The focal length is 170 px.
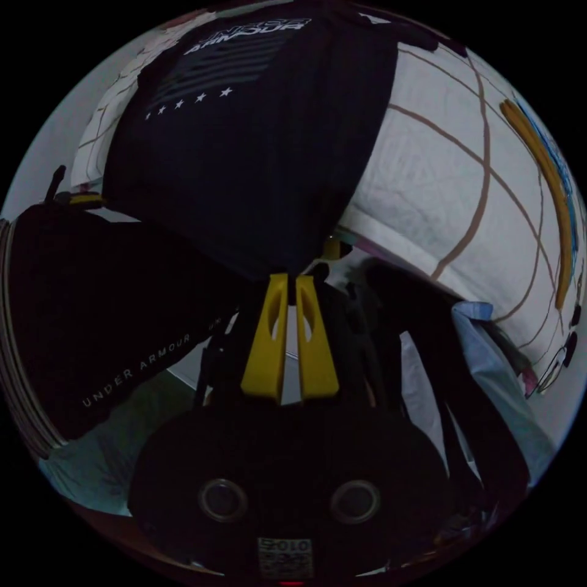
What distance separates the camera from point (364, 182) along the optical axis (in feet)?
0.710

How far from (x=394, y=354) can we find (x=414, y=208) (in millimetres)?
304

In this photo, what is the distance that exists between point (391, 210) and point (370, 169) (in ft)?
0.245

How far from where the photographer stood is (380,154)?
178 mm

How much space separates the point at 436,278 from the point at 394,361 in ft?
0.661

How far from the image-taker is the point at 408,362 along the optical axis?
31.0 cm

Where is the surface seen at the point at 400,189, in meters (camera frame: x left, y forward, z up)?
(-0.165, 0.197, 0.165)

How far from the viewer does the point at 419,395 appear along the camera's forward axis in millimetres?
252

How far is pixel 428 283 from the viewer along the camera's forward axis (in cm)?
30.8

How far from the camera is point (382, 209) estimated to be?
0.785 feet

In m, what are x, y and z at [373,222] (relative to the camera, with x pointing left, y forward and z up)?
(-0.151, 0.273, 0.139)

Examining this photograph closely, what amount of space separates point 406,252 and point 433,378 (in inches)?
10.16

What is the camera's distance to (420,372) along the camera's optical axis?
27.9cm

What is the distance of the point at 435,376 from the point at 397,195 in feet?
1.119

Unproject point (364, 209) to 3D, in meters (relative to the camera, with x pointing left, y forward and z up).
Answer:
(-0.128, 0.262, 0.156)

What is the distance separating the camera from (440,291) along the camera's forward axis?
0.985 ft

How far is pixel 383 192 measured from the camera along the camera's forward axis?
214 mm
